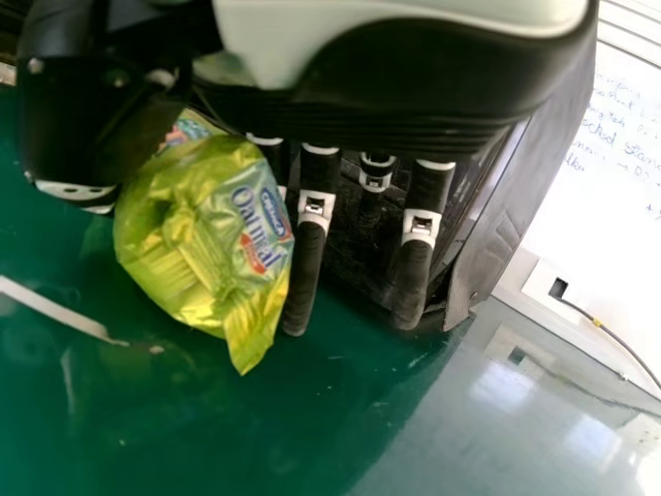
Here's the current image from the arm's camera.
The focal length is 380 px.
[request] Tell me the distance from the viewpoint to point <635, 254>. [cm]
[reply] 59.1 cm
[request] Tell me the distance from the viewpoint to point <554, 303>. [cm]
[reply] 61.8 cm
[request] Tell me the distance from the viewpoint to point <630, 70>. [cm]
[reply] 61.1 cm
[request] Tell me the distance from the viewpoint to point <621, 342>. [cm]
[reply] 55.6 cm
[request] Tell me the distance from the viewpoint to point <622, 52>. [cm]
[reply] 61.8 cm
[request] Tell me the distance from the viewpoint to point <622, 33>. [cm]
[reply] 61.5 cm
